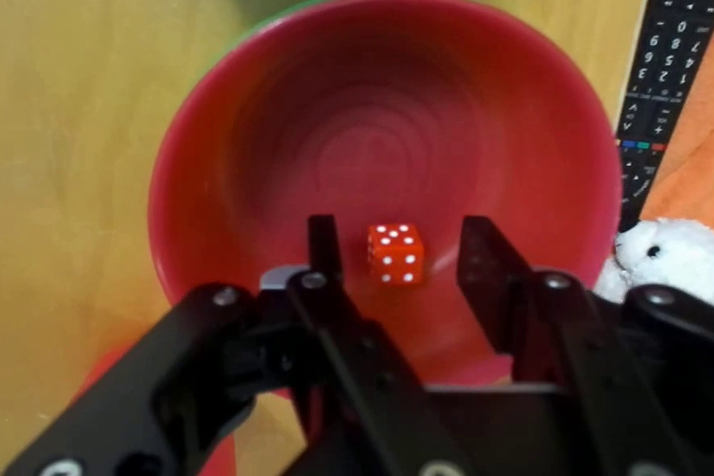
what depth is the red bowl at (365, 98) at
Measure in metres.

0.182 m

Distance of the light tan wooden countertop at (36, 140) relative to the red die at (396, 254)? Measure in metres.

0.123 m

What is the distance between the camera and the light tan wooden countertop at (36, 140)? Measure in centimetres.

19.4 cm

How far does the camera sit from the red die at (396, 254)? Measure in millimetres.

187 mm

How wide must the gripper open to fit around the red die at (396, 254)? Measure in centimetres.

1.8 cm

